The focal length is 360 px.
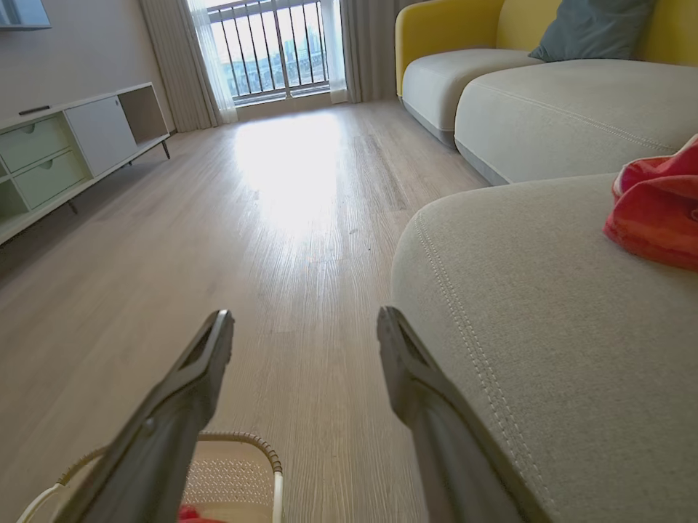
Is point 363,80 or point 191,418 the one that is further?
point 363,80

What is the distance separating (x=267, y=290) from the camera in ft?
3.164

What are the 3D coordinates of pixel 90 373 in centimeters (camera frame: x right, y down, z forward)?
(-59.2, 26.1, 75.9)

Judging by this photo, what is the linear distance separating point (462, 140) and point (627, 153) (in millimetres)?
878

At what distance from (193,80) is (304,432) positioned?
11.117 ft

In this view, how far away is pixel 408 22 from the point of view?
2.411 m

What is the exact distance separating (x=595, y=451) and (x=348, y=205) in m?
1.212

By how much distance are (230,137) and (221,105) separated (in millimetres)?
721

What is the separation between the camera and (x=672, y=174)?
0.281 meters

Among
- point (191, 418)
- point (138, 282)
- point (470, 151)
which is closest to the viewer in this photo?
point (191, 418)

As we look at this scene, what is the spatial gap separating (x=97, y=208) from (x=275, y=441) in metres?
1.759

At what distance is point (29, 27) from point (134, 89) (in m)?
0.559

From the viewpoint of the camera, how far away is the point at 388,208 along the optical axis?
1.321 m

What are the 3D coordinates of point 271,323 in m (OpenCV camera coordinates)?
(-0.185, 0.151, 0.850)

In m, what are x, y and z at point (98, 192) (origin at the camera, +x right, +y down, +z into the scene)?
(-1.489, -0.410, 1.978)

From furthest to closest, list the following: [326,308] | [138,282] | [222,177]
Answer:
[222,177], [138,282], [326,308]

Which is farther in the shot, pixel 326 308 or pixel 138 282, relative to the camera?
pixel 138 282

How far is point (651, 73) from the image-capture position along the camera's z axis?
94.3cm

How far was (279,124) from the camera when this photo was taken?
2.889 meters

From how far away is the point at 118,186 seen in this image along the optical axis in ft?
6.653

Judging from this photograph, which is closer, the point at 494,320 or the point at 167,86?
the point at 494,320

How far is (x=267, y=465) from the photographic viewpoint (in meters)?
0.422

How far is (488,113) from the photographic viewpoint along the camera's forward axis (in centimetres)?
124.2
